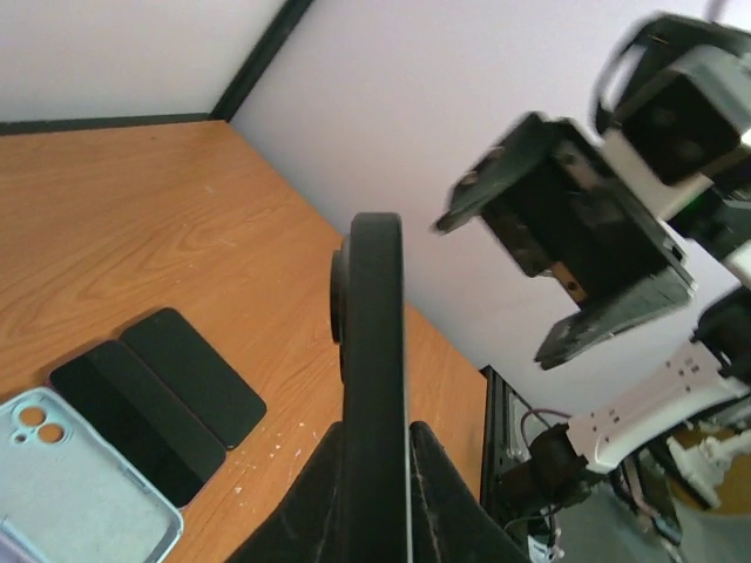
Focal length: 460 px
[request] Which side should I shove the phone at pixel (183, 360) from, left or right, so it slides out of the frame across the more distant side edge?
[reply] left
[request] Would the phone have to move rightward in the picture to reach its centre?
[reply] yes
